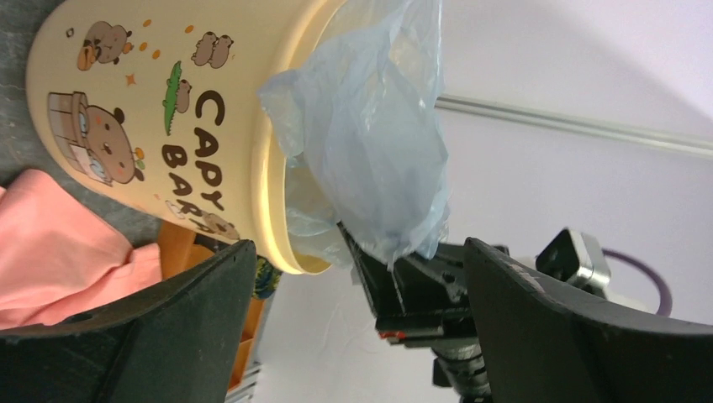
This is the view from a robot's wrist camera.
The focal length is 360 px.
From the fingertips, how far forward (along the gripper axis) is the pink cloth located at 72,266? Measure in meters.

Approximately 0.090 m.

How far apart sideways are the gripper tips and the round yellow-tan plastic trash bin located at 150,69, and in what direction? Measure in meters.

Left by 0.136 m.

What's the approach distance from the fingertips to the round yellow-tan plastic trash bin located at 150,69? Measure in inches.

Approximately 5.4 in.

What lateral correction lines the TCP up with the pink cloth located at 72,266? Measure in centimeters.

Left by 27.0 cm.

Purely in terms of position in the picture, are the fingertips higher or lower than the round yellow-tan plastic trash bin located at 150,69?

Lower.

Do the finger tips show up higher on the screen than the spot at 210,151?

No.

